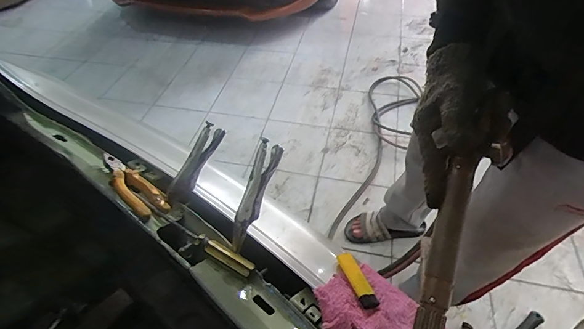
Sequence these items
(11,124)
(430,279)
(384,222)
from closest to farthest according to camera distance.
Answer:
(430,279) → (11,124) → (384,222)

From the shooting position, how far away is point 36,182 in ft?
2.370

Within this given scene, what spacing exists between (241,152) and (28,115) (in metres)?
1.014

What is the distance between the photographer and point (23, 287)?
0.735 metres

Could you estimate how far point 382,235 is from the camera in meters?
1.216

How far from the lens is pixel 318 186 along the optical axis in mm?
1446

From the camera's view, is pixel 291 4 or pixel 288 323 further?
pixel 291 4

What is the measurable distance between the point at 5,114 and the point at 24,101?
0.039 m

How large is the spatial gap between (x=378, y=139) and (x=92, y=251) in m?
1.229

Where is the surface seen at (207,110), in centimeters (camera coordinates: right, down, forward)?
(-47.4, -30.2, 195.4)

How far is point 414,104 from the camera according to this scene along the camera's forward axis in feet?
5.898

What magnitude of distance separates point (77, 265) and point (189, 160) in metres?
0.510

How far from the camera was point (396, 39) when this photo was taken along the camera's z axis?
2332mm

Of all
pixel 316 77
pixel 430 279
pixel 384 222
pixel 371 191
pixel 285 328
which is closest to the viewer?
pixel 430 279

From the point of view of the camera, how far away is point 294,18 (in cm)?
261.4

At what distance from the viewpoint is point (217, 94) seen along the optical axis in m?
2.044

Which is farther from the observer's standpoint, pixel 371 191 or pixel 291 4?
pixel 291 4

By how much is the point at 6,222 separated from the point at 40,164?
13.2cm

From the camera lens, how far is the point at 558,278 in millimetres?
1143

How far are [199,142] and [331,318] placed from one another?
0.945ft

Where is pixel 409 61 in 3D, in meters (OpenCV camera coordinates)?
(0.714, -0.627, 2.121)

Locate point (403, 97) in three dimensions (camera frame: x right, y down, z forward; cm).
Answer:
(59.3, -35.6, 185.9)

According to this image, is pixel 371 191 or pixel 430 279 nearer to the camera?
pixel 430 279
